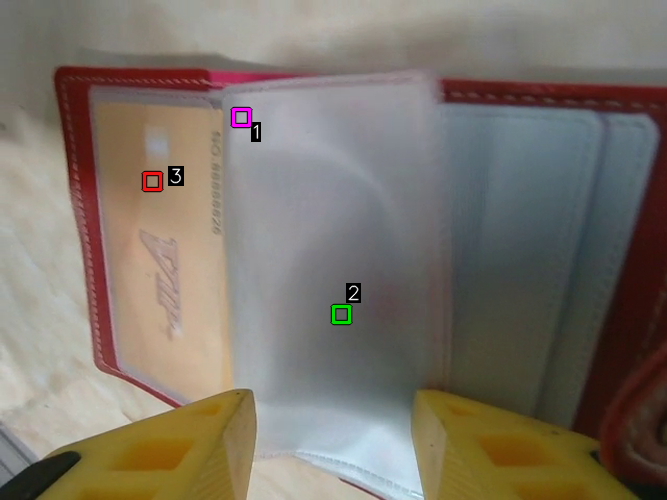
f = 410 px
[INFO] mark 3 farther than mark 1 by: 0.022m
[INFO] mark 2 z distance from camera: 0.091m
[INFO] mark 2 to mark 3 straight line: 0.064m
